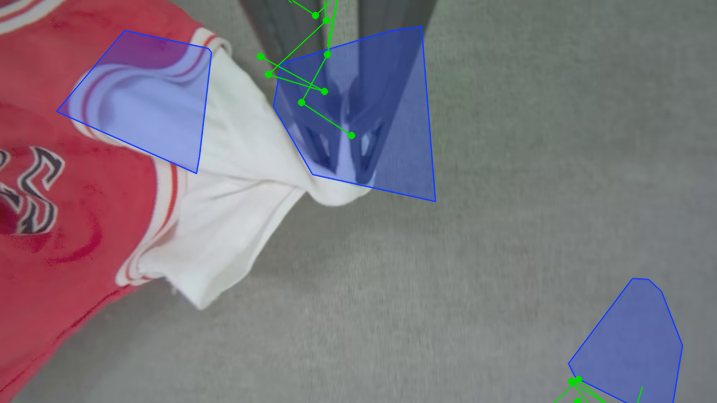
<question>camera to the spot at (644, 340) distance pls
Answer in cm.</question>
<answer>The camera is 16.9 cm from the spot at (644, 340).</answer>
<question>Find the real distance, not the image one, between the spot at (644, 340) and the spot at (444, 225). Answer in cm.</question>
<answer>Close to 12.6 cm.</answer>
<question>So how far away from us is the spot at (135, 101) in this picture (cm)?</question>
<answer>It's roughly 13.8 cm from the lens.</answer>
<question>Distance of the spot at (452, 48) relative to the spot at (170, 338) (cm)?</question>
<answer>About 21.9 cm.</answer>
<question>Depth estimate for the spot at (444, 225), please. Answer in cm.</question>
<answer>That's 16.3 cm.</answer>
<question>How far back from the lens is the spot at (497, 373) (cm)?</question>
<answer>Somewhere near 17.7 cm.</answer>
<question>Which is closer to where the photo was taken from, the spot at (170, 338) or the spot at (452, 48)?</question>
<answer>I'd say the spot at (452, 48).</answer>
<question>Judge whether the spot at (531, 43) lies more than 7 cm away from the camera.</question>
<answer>yes</answer>
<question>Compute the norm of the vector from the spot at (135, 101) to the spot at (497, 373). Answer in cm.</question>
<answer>Around 22.6 cm.</answer>
